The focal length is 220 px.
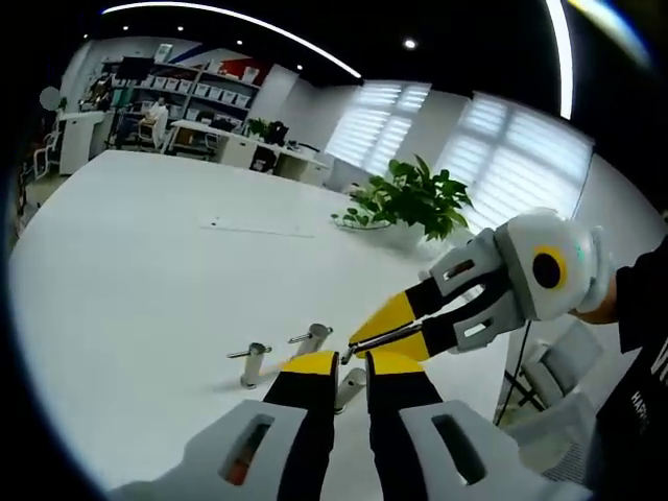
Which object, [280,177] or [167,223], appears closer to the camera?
[167,223]

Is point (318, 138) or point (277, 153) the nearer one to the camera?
point (277, 153)

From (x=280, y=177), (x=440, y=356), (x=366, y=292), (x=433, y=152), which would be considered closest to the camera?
(x=440, y=356)

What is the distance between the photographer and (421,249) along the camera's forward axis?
40.66 inches

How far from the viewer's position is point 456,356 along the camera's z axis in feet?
1.207

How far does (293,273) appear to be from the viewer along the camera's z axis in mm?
383

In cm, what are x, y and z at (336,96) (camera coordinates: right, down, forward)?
(-25.1, -386.8, 443.7)

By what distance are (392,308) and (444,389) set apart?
25.5cm

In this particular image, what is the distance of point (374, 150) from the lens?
3.510 m

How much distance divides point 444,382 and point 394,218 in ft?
1.937

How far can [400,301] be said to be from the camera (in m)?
0.137

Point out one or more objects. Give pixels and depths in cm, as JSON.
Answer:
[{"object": "thin cotter pin", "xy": [378, 341], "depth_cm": 13.8}]

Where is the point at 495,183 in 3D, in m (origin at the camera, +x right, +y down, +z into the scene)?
(1.721, -0.819, 2.049)

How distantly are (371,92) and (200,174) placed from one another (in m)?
4.515

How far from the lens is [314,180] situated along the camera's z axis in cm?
337.3

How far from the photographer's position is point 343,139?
4.093 metres

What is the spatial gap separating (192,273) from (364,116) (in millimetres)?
4483

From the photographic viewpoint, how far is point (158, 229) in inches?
11.11
